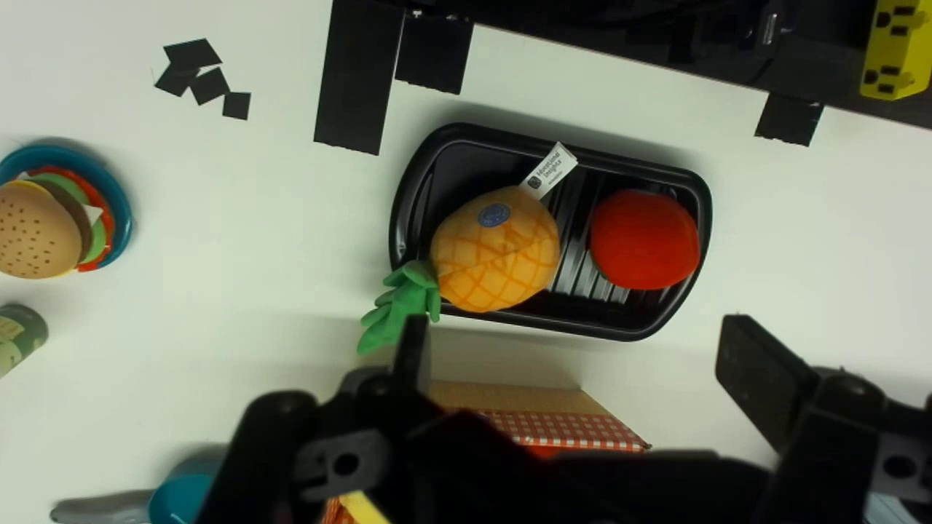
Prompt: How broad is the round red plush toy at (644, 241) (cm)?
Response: about 7.9 cm

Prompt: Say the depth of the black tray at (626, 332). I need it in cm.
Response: about 46.3 cm

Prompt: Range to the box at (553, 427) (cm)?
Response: about 43.0 cm

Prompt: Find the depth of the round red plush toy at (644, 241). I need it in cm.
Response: about 38.5 cm

